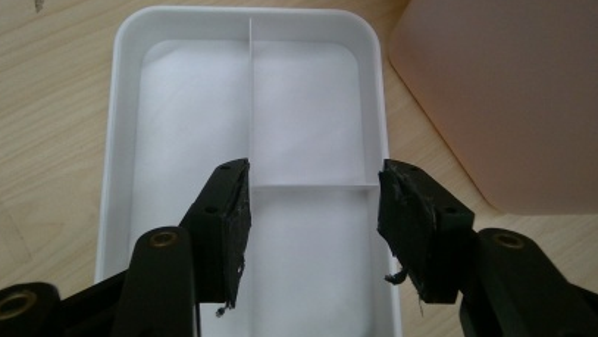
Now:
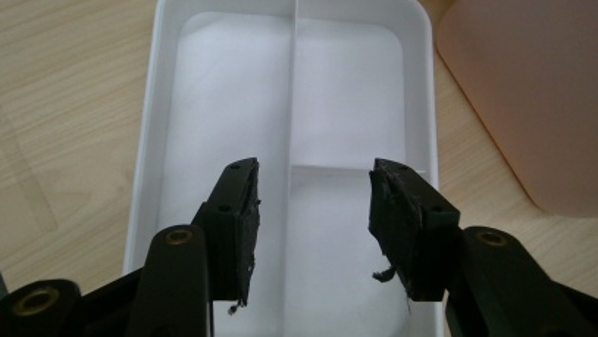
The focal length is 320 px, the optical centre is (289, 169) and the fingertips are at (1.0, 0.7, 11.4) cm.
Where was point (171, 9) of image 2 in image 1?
[131, 40]
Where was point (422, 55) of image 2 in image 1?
[372, 71]
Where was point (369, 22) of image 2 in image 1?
[324, 41]
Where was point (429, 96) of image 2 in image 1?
[380, 110]
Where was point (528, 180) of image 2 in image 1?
[483, 182]
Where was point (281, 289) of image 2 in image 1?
[252, 301]
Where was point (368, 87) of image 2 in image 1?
[325, 104]
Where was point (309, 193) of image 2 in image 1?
[274, 211]
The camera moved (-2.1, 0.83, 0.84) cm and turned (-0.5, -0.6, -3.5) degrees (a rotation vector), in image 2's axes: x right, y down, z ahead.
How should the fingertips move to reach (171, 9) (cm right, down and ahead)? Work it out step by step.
In image 1: (131, 40)
Lens distortion: small
With the camera's turn undone = (131, 40) rotated by (0.5, 0.6, 3.5) degrees = (143, 28)
Disparity in x = 143 - 171 = -28 px
Pixels from centre = 143 - 289 = -146 px
Depth = (focal length * move right - pixels from centre * move ahead) / disparity = (320 * (-2.1) - (-146) * 0.84) / (-28) = (-672 - (-122.64)) / (-28) = -549.36 / (-28) = 19.6 cm
Right of the camera = (x - centre x) * depth / focal length = (171 - 289) * 19.6 / 320 = -7.2 cm
Down from the camera = (y - centre y) * depth / focal length = (9 - 169) * 19.6 / 320 = -9.8 cm
Offset = (right, down, depth) - fingertips = (-7.2, -9.8, 19.6) - (1.0, 0.7, 11.4) = (-8.2, -10.5, 8.2) cm
Between the fingers? no
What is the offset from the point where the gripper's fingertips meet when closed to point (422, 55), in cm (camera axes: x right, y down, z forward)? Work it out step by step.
In image 1: (372, 71)
Lens distortion: small
With the camera's turn undone = (372, 71) rotated by (0.5, 0.6, 3.5) degrees = (382, 73)
Disparity in x = 382 - 422 = -40 px
Pixels from centre = 382 - 289 = 93 px
Depth = (focal length * move right - pixels from centre * move ahead) / disparity = (320 * (-2.1) - 93 * 0.84) / (-40) = (-672 - 78.12) / (-40) = -750.12 / (-40) = 18.8 cm
Right of the camera = (x - centre x) * depth / focal length = (422 - 289) * 18.8 / 320 = 7.8 cm
Down from the camera = (y - centre y) * depth / focal length = (55 - 169) * 18.8 / 320 = -6.7 cm
Offset = (right, down, depth) - fingertips = (7.8, -6.7, 18.8) - (1.0, 0.7, 11.4) = (6.8, -7.4, 7.4) cm
Between the fingers? no
